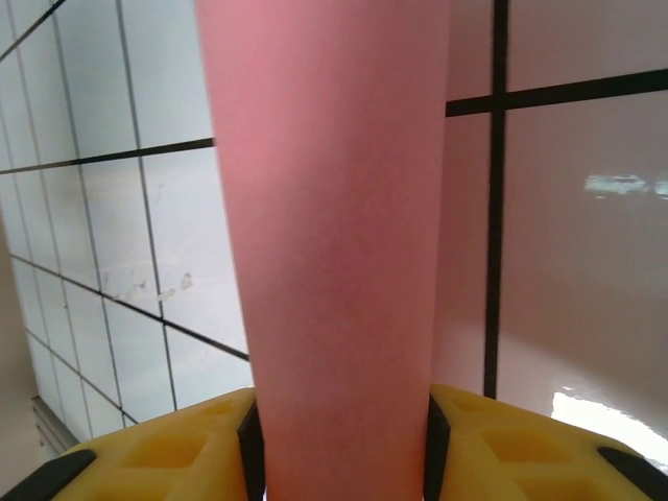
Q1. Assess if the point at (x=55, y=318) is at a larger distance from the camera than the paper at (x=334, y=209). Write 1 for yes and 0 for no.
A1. 1

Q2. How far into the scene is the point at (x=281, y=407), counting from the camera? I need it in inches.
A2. 2.8 inches.

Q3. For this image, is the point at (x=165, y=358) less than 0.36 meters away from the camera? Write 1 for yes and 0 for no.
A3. 1

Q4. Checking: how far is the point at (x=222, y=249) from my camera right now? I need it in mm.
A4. 192 millimeters.

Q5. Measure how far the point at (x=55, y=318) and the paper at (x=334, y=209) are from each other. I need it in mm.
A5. 471 millimeters.

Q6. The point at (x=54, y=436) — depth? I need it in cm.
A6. 52.1 centimeters.

